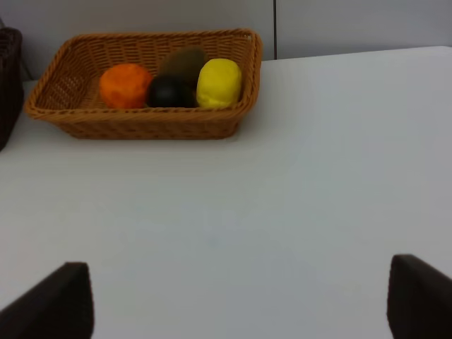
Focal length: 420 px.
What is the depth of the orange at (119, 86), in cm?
54.2
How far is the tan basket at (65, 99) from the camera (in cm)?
55.2
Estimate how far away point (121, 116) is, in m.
0.503
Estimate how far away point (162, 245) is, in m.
0.454
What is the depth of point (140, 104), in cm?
55.9
